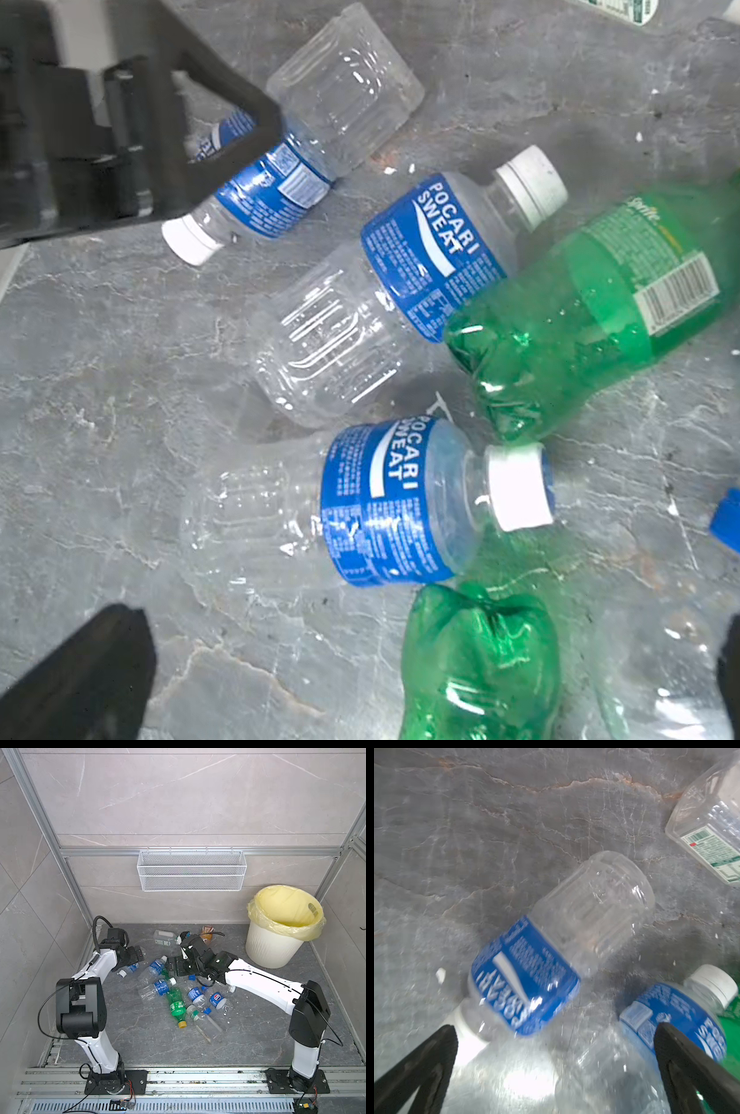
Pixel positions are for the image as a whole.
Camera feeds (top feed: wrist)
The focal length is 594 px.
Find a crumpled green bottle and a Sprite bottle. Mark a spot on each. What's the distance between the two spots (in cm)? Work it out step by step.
Crumpled green bottle: pixel (477, 690), depth ≈ 21.2 cm
Sprite bottle: pixel (616, 297), depth ≈ 22.1 cm
Gap across the image ≈ 14.1 cm
Depth gap = 22.1 − 21.2 = 0.9 cm
Straight-line distance = √(gap across the image² + depth gap²) = √(14.1² + 0.9²) = 14.1 cm
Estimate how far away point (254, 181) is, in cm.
31.1
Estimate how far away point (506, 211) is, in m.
0.27
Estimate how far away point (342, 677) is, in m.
0.28
